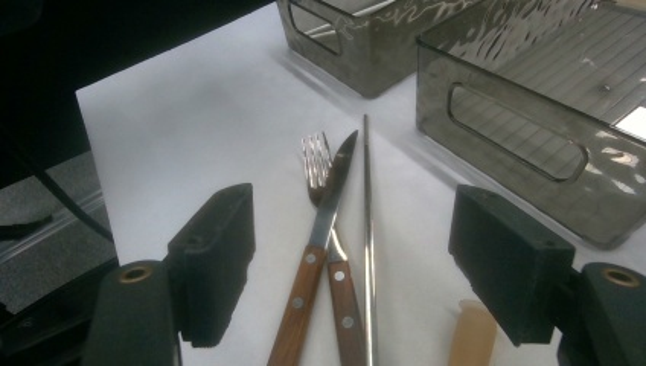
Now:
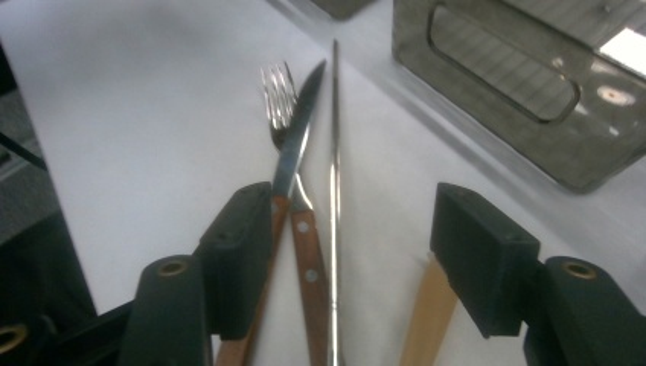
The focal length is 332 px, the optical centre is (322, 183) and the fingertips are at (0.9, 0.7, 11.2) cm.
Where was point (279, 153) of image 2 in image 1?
[316, 209]
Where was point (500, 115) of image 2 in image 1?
[519, 176]
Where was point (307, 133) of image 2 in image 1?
[341, 192]
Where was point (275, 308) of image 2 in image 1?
[312, 356]
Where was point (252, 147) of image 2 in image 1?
[291, 205]
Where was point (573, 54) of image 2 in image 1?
[578, 122]
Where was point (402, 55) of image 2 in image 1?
[426, 126]
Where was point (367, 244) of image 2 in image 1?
[401, 294]
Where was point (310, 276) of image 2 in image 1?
[346, 323]
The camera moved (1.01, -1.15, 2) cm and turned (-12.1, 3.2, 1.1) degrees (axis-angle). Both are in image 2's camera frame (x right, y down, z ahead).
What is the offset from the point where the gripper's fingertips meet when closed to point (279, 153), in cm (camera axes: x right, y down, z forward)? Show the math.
In image 1: (316, 209)
Lens distortion: small
Corrected for the turn = (316, 209) rotated by (12.1, -3.2, -1.1) degrees = (297, 139)
Shift in x = 297 - 279 = 18 px
Pixels from centre = 297 - 322 = -25 px
Depth = (focal length * move right - pixels from centre * move ahead) / shift = (332 * 1.01 - (-25) * 2) / 18 = (335.32 - (-50)) / 18 = 385.32 / 18 = 21.4 cm
Right of the camera = (x - centre x) * depth / focal length = (279 - 322) * 21.4 / 332 = -2.8 cm
Down from the camera = (y - centre y) * depth / focal length = (153 - 183) * 21.4 / 332 = -1.9 cm
Offset = (right, down, depth) - fingertips = (-2.8, -1.9, 21.4) - (0.9, 0.7, 11.2) = (-3.7, -2.6, 10.2) cm
Would closing now pinch that exact spot? no
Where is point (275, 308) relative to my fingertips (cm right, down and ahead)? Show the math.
In image 1: (312, 356)
Lens distortion: small
Corrected for the turn = (312, 356) rotated by (12.1, -3.2, -1.1) degrees = (297, 275)
Shift in y = 275 - 308 = -33 px
Pixels from centre = 275 - 183 = 92 px
Depth = (focal length * move down - pixels from centre * move ahead) / shift = (332 * (-1.15) - 92 * 2) / (-33) = (-381.8 - 184) / (-33) = -565.8 / (-33) = 17.1 cm
Right of the camera = (x - centre x) * depth / focal length = (275 - 322) * 17.1 / 332 = -2.4 cm
Down from the camera = (y - centre y) * depth / focal length = (308 - 183) * 17.1 / 332 = 6.4 cm
Offset = (right, down, depth) - fingertips = (-2.4, 6.4, 17.1) - (0.9, 0.7, 11.2) = (-3.3, 5.7, 5.9) cm
Would closing now pinch that exact spot? no
